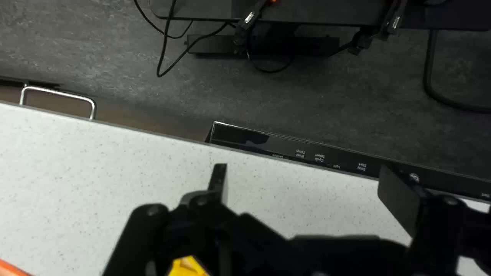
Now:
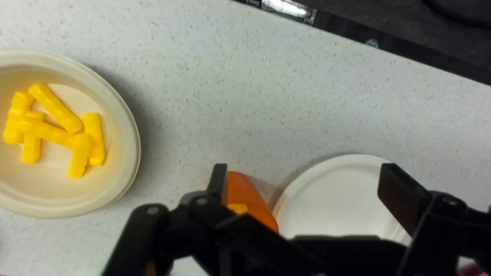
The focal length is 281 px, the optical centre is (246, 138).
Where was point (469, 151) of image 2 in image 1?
out of view
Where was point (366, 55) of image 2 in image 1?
hidden
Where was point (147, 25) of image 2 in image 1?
[257, 189]
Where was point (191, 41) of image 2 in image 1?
[286, 197]
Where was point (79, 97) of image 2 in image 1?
hidden
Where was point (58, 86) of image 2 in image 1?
hidden
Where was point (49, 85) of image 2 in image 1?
hidden
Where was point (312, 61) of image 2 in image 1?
[375, 202]
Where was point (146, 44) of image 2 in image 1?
[255, 202]
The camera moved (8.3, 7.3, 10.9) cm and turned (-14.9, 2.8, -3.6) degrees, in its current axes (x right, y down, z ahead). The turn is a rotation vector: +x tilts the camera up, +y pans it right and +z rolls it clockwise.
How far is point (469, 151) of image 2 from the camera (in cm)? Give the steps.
Same point in image 1: out of view, so can't triangulate
Depth ≈ 35.5 cm
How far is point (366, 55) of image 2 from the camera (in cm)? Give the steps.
Same point in image 1: hidden, so can't triangulate
Depth ≈ 28.9 cm
